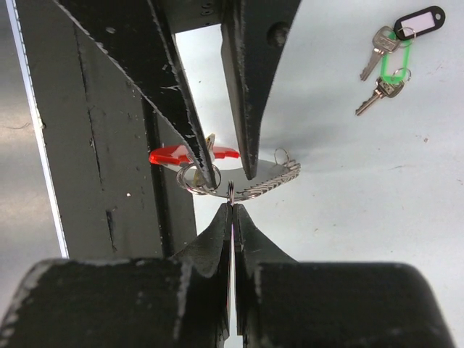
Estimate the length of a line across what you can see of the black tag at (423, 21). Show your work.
Real size ≈ 4.7 cm
Edge pixels: (394, 32), (444, 14)
Size in the image = √((444 − 394)² + (32 − 14)²) = 53 px
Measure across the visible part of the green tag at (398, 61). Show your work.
Real size ≈ 2.4 cm
Edge pixels: (382, 60), (407, 62)
Size in the image = √((407 − 382)² + (62 − 60)²) = 25 px
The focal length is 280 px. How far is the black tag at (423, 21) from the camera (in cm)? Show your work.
Distance = focal length × real size ÷ size in the image = 280 × 4.7 ÷ 53 = 24.8 cm
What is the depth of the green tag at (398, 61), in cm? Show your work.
Distance = focal length × real size ÷ size in the image = 280 × 2.4 ÷ 25 = 26.9 cm
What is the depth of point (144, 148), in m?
0.309
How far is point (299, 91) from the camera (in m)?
0.287
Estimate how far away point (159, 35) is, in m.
0.081
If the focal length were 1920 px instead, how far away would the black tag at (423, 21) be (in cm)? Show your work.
Distance = focal length × real size ÷ size in the image = 1920 × 4.7 ÷ 53 = 170.3 cm
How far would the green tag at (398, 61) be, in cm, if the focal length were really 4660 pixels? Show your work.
Distance = focal length × real size ÷ size in the image = 4660 × 2.4 ÷ 25 = 447.4 cm
